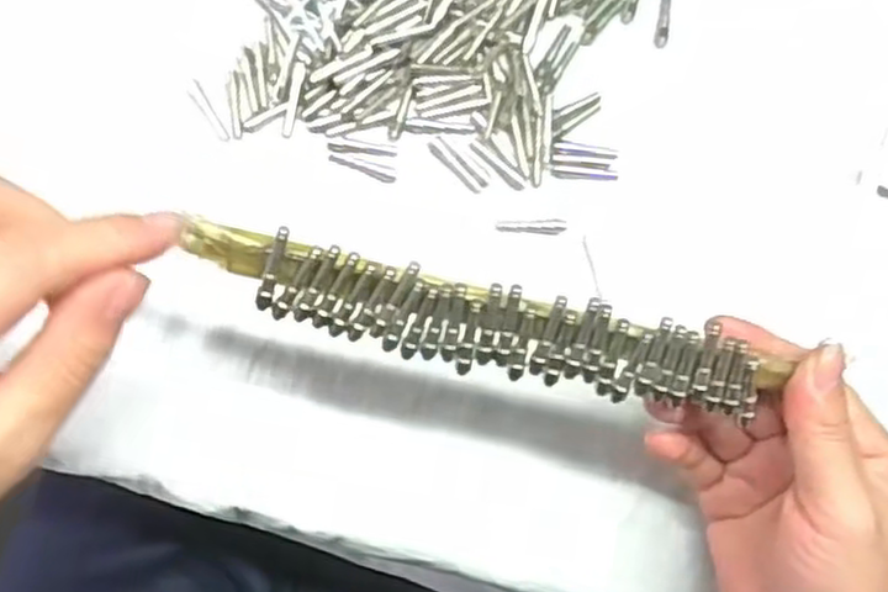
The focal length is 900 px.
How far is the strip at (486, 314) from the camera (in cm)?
28.2
